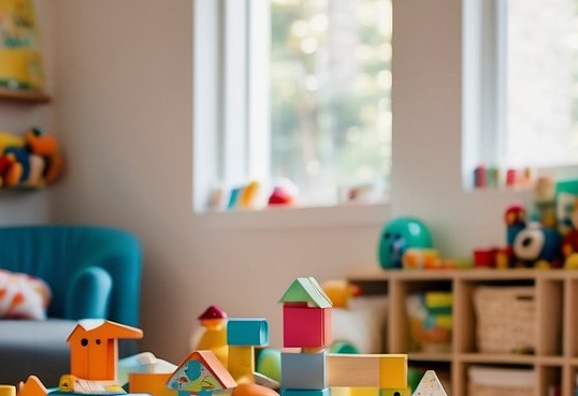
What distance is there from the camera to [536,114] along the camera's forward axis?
5.45 meters

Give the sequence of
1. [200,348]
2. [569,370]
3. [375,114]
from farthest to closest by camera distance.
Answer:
[375,114] > [569,370] > [200,348]

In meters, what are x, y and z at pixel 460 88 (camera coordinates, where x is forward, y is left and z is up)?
(5.40, -0.61, 0.39)

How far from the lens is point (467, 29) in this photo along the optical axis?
543 cm

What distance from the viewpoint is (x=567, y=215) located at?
5072 millimetres

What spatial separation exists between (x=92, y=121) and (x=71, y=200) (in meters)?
0.37

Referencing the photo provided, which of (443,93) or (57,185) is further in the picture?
(57,185)

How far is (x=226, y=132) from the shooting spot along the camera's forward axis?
20.6ft

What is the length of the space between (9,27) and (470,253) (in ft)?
7.60

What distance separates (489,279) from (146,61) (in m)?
1.98

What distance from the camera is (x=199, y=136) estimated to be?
620 cm

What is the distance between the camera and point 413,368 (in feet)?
17.5

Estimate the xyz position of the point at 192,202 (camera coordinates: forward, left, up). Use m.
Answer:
(6.18, 0.40, -0.02)

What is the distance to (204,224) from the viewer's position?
6145 mm

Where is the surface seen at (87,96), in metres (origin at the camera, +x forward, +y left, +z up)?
(6.56, 0.89, 0.45)

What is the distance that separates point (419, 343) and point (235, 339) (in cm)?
279

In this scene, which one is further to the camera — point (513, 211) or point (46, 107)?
point (46, 107)

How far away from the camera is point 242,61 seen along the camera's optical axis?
6.32m

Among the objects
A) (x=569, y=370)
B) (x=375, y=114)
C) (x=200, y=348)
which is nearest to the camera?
(x=200, y=348)

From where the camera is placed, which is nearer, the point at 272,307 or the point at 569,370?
the point at 569,370

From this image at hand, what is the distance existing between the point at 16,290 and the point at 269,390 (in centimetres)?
337

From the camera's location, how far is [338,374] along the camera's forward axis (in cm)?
267

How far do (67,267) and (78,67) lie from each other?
1.04 m
